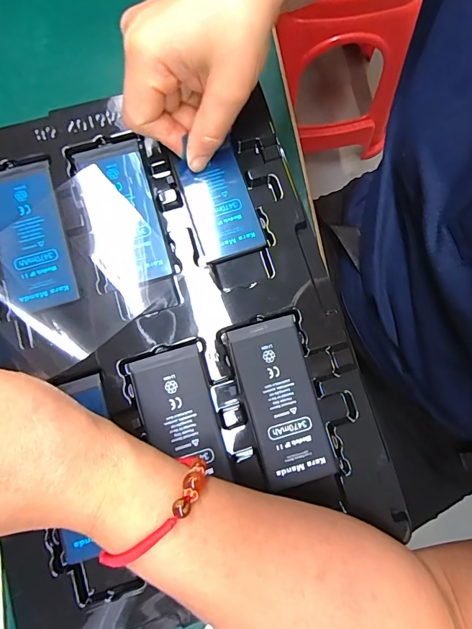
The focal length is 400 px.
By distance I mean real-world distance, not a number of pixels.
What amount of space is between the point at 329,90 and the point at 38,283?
1205 mm

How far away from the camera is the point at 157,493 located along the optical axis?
179 mm

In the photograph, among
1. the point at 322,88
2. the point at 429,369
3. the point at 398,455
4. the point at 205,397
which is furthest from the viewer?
the point at 322,88

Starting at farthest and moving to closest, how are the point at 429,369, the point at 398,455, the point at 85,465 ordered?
the point at 398,455
the point at 429,369
the point at 85,465

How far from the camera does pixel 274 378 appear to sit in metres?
0.251

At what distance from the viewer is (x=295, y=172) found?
377mm

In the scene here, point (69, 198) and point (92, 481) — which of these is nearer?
point (92, 481)

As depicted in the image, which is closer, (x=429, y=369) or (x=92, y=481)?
(x=92, y=481)

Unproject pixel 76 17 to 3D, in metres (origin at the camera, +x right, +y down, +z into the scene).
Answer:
(-0.159, -0.298, 0.416)

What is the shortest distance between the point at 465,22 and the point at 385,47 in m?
0.740

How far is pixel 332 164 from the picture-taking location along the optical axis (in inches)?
45.86

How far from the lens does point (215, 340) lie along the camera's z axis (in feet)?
0.832

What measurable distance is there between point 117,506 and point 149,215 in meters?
0.177

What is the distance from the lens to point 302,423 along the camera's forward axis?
24.7 cm

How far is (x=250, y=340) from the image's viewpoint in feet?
0.839

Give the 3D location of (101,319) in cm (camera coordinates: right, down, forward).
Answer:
(-8.3, 0.3, 25.7)

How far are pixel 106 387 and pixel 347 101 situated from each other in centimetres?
128.0

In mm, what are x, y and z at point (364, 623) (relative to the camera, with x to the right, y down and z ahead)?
(58, 140, 180)

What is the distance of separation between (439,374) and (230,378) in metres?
0.199

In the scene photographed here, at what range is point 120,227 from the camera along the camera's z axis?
0.270 metres

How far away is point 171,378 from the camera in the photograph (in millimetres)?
253

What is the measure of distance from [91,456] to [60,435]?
0.051 feet

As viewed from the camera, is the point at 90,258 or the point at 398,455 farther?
the point at 398,455
